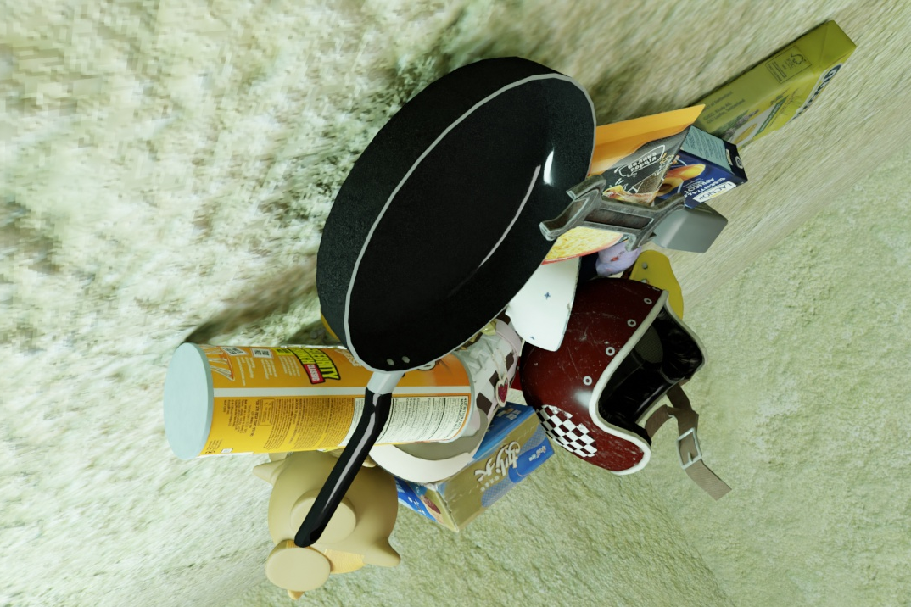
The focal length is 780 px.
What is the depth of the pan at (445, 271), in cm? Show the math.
Edges: (587, 169), (296, 537)
Real size across the view ≈ 29.4 cm
Size in pixels = √((587 − 296)² + (537 − 169)²) = 469 px
Depth = focal length × real size / size in pixels = 780 × 29.4 / 469 = 48.9 cm
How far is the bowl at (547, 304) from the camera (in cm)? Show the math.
Edges: (573, 258), (545, 349)
Real size across the view ≈ 10.2 cm
Size in pixels = √((573 − 545)² + (349 − 258)²) = 95 px
Depth = focal length × real size / size in pixels = 780 × 10.2 / 95 = 83.7 cm
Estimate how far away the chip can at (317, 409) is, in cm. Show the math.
Edges: (162, 401), (471, 401)
Real size across the view ≈ 22.5 cm
Size in pixels = 471 − 162 = 309 px
Depth = focal length × real size / size in pixels = 780 × 22.5 / 309 = 56.8 cm
